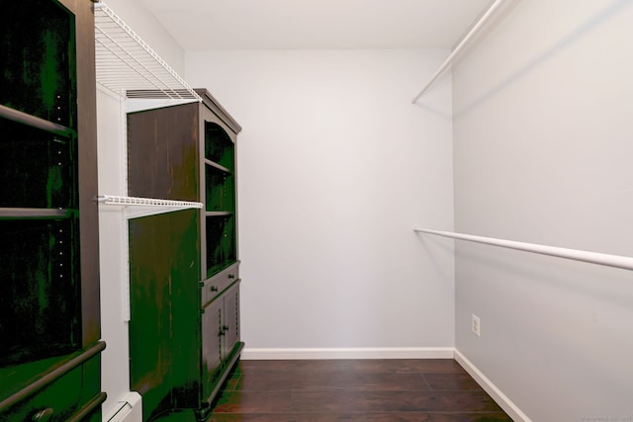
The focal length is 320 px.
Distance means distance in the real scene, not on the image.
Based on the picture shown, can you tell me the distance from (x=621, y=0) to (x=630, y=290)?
92 centimetres

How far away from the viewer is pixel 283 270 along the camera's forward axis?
2316 mm

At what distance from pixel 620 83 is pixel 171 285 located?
6.38ft

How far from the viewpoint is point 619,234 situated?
1045mm

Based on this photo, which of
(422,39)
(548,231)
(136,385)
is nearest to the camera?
(548,231)

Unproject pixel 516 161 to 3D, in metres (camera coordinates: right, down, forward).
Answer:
(0.97, -0.24, 1.56)

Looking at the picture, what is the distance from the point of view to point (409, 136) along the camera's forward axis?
2305 mm

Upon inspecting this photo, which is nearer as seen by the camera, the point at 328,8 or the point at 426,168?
the point at 328,8

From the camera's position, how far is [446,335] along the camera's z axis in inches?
90.7

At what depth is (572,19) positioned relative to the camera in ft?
4.00

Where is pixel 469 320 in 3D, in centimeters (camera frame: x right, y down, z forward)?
(99, 71, 208)

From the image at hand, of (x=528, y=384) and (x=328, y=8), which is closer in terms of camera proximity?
(x=528, y=384)

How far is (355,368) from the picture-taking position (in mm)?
2143

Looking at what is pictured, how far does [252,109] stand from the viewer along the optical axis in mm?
2312

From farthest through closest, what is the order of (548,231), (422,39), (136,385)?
(422,39), (136,385), (548,231)

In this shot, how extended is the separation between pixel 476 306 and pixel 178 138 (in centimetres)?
196

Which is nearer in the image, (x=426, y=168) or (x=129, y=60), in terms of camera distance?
(x=129, y=60)

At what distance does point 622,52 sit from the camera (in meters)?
1.03

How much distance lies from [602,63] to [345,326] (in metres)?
1.96

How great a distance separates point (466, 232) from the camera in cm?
211

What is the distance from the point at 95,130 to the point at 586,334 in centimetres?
174

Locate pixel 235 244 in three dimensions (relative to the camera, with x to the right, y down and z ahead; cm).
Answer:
(-56, 23, 222)

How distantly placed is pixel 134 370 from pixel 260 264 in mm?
962
